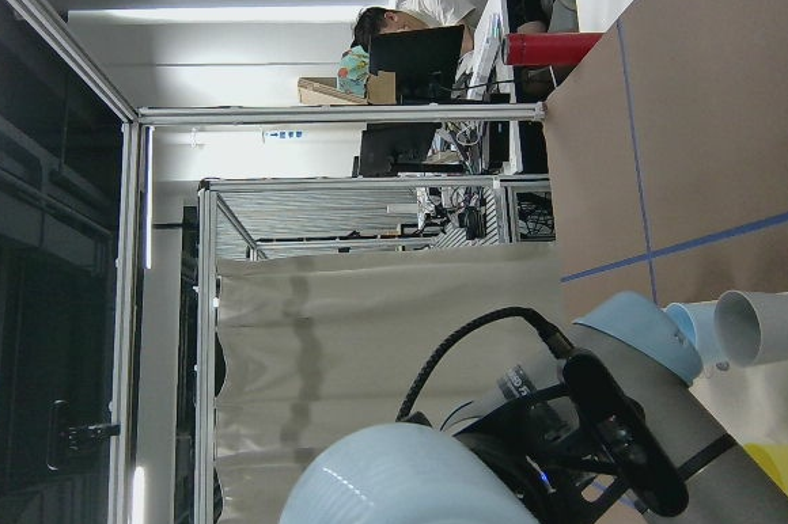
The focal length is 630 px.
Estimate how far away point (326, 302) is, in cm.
188.6
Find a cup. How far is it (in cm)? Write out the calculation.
Position in the image: (761, 329)
Opposite edges: (761, 292), (761, 363)
Size in pixels = 363 - 292 = 71 px
True size ≈ 6.8 cm
Distance = focal length · true size / size in pixels = 630 · 6.8 / 71 = 60.3 cm
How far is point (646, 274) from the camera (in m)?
0.979
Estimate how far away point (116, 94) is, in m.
1.235
